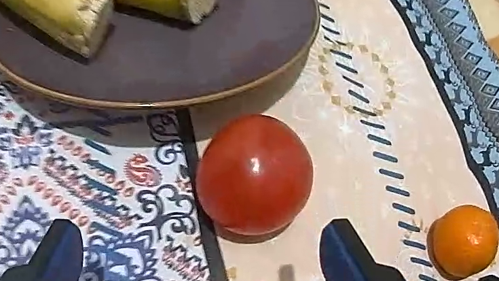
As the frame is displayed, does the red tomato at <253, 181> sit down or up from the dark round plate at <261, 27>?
Down.

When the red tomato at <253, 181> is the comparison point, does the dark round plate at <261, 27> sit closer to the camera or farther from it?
Farther.

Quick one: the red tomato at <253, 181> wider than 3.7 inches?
No.

